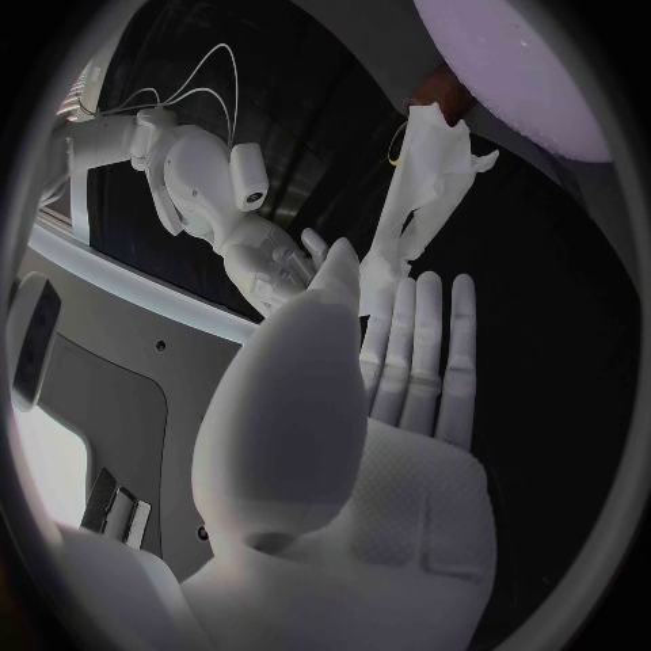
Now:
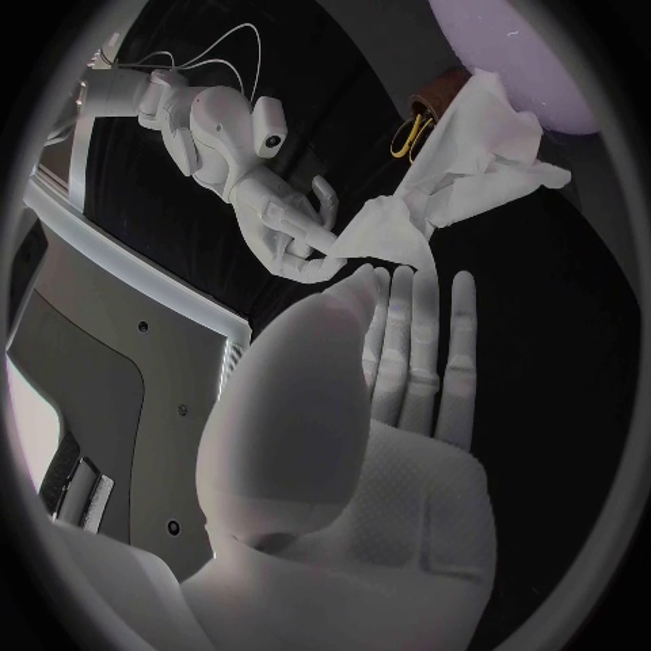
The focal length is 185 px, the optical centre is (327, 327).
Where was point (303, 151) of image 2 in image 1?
[301, 153]
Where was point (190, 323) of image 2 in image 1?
[206, 336]
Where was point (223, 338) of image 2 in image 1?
[238, 346]
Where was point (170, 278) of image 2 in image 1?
[182, 295]
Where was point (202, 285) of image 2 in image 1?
[214, 297]
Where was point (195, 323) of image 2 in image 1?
[211, 335]
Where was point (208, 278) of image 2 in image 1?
[219, 290]
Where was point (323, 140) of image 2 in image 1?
[320, 139]
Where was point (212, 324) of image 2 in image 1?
[227, 334]
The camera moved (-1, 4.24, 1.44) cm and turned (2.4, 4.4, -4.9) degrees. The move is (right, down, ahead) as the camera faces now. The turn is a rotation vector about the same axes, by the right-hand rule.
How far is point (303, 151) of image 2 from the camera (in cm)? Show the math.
Match in image 1: (301, 153)
Lens distortion: small
Corrected for the turn = (301, 153) rotated by (-2.4, -4.4, 4.9) degrees = (302, 163)
Disparity in y = 163 - 151 = 12 px
Pixels from centre = 163 - 327 = -164 px
Depth = (focal length * move down - pixels from centre * move ahead) / disparity = (185 * 4.24 - (-164) * 1.44) / 12 = (784.4 - (-236.16)) / 12 = 1020.56 / 12 = 85.0 cm
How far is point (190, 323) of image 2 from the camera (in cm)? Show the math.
Match in image 1: (206, 336)
Lens distortion: too large to triangulate
Depth by eye ~ 113.7 cm
